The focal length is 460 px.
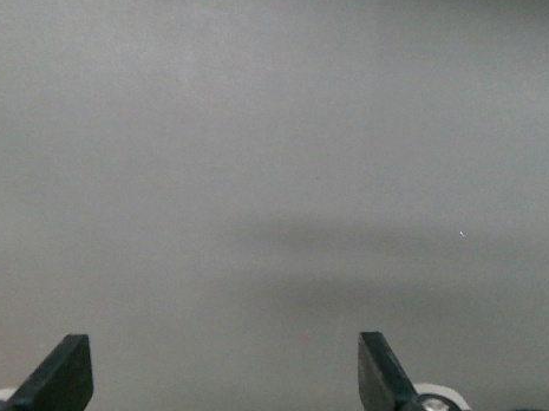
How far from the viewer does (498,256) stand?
1.902 feet

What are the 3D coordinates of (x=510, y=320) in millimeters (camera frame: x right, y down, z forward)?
(300, 146, 596)

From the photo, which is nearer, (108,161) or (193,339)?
(108,161)

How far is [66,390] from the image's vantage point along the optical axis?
0.132 metres

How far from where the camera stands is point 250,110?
1.754 feet

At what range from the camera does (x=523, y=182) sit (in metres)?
0.563

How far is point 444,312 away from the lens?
23.28 inches

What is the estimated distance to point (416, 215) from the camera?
0.566 m

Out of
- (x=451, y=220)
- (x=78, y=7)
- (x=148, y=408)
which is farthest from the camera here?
(x=148, y=408)

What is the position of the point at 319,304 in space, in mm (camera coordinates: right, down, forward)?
(56, 124, 584)

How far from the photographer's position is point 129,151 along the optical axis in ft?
1.769

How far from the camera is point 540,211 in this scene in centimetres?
57.1

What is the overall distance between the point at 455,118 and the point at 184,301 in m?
0.398

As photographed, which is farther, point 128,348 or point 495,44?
point 128,348

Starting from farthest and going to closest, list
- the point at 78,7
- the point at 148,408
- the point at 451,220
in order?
the point at 148,408, the point at 451,220, the point at 78,7

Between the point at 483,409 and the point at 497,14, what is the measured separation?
0.496 meters

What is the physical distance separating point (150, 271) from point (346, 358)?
0.900 feet

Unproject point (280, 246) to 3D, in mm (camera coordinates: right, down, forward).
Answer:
(7, 50, 568)

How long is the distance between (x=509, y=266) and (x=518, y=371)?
0.473 feet

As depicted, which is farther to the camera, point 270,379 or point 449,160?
point 270,379

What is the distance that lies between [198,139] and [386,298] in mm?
305

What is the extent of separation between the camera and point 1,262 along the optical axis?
561 mm

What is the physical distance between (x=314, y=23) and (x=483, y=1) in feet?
0.637
